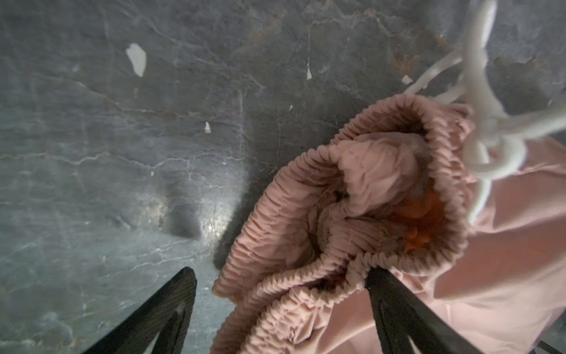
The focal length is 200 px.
depth margin the point at (131, 311) over the point at (108, 168): 2.7cm.
range to the point at (125, 105): 8.0cm.
viewer distance to the point at (216, 122): 9.1cm.
the point at (176, 166) range from camera: 9.3cm.
viewer distance to the point at (386, 298): 7.8cm.
the point at (56, 216) depth (from camera): 8.7cm.
